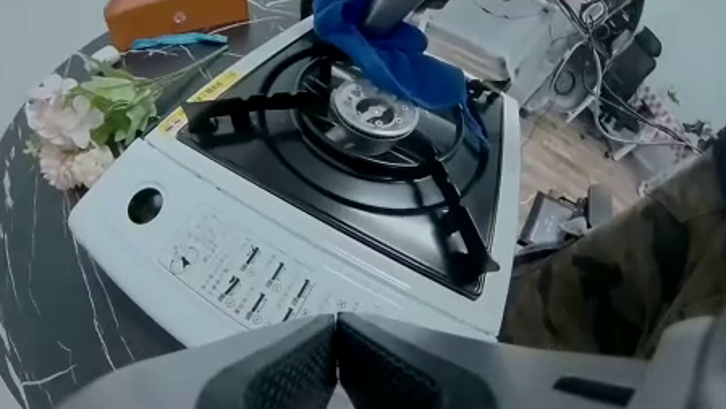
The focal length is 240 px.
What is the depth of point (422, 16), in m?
1.932
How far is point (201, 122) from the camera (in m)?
0.144
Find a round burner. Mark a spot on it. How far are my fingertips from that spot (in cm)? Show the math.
Where the fingertips would meet: pixel (348, 303), depth ~ 11.0 cm
Round burner: pixel (367, 110), depth ~ 18.9 cm
Forward = object depth - fingertip depth = 18.9 - 11.0 = 7.9 cm
Right of the fingertips ~ 2.1 cm
Down from the fingertips ~ -11.7 cm
Total distance = sqrt(forward**2 + right**2 + down**2) = sqrt(7.9**2 + 2.1**2 + (-11.7)**2) = 14.3 cm
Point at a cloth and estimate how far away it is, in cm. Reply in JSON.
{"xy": [384, 52], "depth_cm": 19.4}
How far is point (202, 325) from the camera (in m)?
0.097
